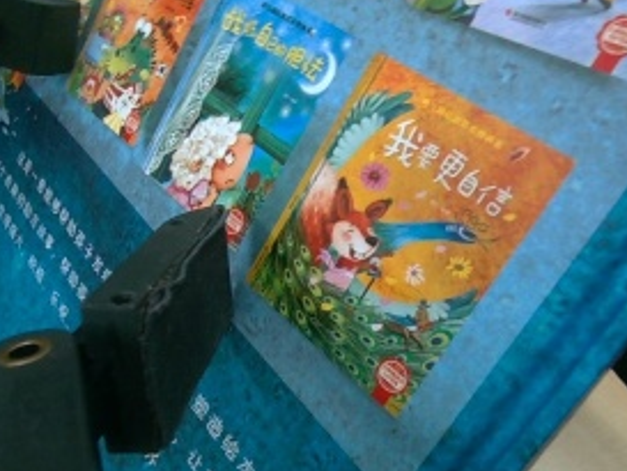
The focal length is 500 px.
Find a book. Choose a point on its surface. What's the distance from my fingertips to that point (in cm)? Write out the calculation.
Where the fingertips would meet: pixel (398, 233), depth ~ 11.2 cm
Book: pixel (430, 184), depth ~ 9.3 cm
Forward = object depth - fingertip depth = 9.3 - 11.2 = -1.9 cm
Right of the fingertips ~ 0.5 cm
Down from the fingertips ~ -1.0 cm
Straight-line distance = sqrt(forward**2 + right**2 + down**2) = sqrt((-1.9)**2 + 0.5**2 + (-1.0)**2) = 2.2 cm
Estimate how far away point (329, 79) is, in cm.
10.6
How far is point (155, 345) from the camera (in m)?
0.065
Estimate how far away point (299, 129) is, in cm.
10.9
